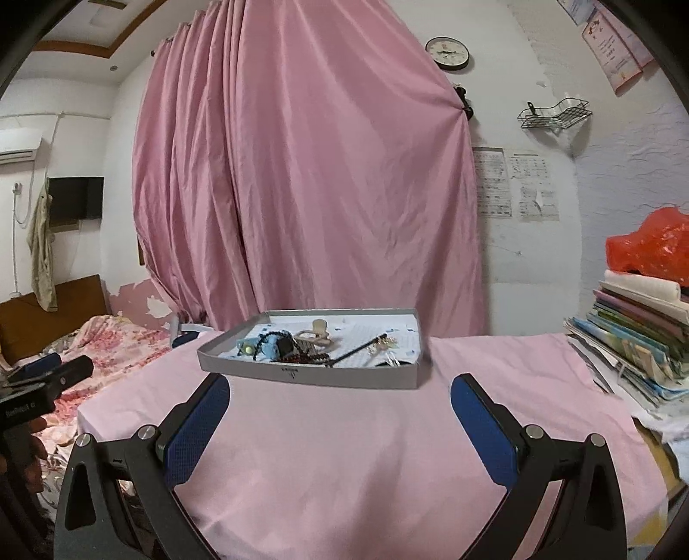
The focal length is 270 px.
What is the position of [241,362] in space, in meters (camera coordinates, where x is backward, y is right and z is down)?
(-0.355, -0.141, 0.089)

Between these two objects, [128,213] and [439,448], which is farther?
[128,213]

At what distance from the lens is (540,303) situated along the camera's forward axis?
33.70 inches

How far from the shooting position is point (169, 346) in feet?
4.000

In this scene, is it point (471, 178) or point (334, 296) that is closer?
point (471, 178)

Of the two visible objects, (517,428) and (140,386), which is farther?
(140,386)

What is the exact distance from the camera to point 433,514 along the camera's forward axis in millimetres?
134

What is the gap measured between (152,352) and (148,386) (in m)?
1.082

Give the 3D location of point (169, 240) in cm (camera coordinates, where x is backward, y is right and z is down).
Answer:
(-120.4, -93.3, -32.5)

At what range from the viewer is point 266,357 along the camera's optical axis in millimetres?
427

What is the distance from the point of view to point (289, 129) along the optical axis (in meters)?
0.961

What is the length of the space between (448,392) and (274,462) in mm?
210

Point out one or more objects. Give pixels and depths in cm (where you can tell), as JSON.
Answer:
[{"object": "full pink curtain", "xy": [302, 172], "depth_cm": 98.4}, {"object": "dark bead string", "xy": [302, 356]}, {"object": "long dark hairpin", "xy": [360, 348], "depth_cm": 39.0}, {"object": "red plastic bag", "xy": [650, 246]}]

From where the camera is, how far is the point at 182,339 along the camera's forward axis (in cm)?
103.5

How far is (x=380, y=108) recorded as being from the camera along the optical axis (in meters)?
0.787

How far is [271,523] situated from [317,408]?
157mm

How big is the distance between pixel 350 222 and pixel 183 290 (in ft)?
3.064

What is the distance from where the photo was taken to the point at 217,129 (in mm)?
928
